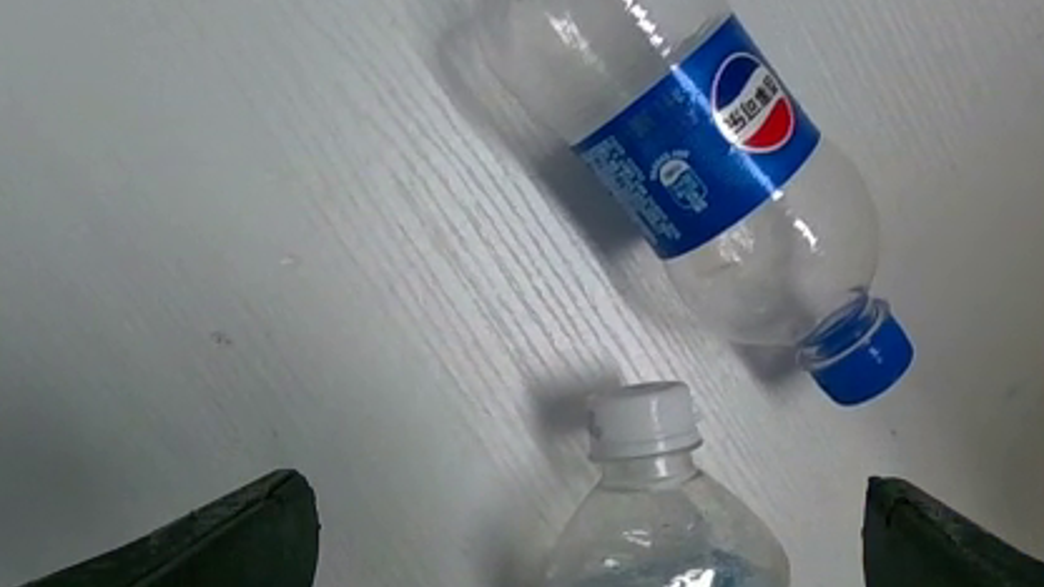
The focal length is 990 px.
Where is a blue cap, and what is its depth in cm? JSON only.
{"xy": [854, 377], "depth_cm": 29.0}
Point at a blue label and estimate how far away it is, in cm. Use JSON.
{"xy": [716, 139], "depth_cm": 25.3}
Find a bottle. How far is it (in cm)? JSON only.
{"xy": [616, 38], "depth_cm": 24.8}
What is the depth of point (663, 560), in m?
0.257
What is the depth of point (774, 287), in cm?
27.2
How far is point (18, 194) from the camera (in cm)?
25.1
